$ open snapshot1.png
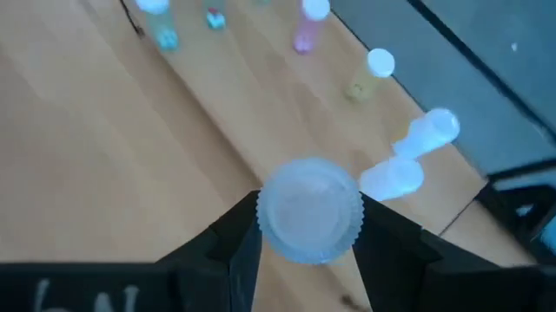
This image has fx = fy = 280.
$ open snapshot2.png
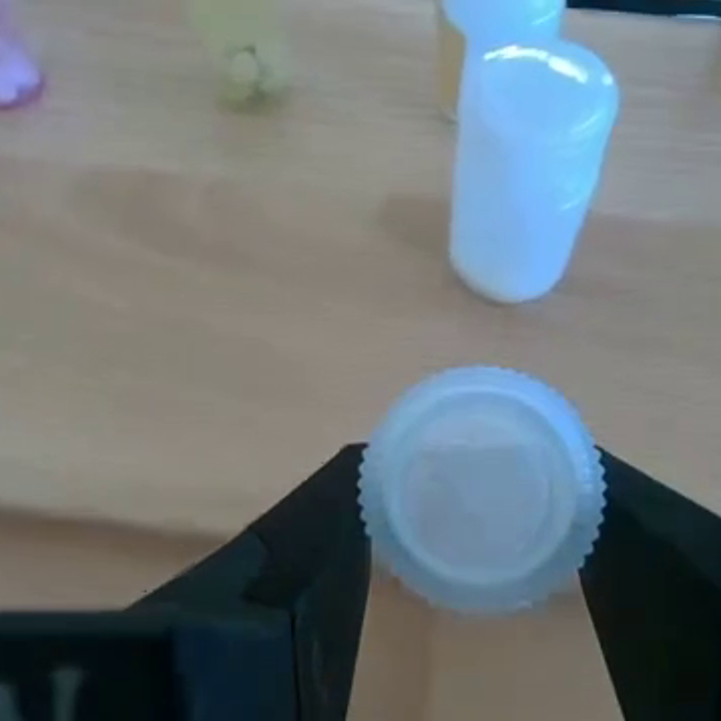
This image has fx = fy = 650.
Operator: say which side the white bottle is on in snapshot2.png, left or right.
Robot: right
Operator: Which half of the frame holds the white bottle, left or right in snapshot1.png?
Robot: right
